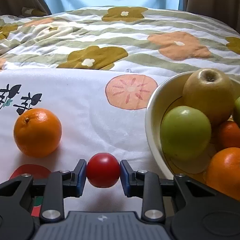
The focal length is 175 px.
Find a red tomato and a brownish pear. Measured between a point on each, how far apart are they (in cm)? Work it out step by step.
Red tomato: at (103, 173), depth ≈ 12.7 cm
Brownish pear: at (208, 94), depth ≈ 16.7 cm
Gap in the image plane ≈ 13.7 cm
Depth gap = 16.7 - 12.7 = 4.0 cm
Straight-line distance = √(gap in the image plane² + depth gap²) = √(13.7² + 4.0²) = 14.3 cm
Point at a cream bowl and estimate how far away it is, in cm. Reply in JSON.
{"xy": [153, 109], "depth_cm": 19.1}
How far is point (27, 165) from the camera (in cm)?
20.6
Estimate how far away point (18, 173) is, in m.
0.200
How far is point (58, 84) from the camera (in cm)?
29.7
